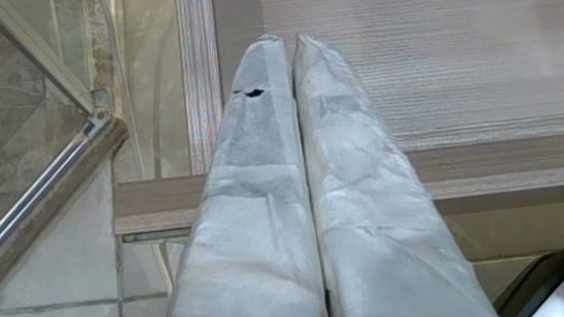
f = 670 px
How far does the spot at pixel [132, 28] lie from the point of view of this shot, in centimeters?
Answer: 69 centimeters
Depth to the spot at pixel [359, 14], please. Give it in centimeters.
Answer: 44 centimeters
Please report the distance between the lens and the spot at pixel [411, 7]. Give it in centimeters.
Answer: 44 centimeters
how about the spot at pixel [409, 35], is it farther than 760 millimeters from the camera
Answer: no
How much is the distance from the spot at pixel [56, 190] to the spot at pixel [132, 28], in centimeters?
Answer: 19 centimeters
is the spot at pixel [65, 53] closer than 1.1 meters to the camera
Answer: yes
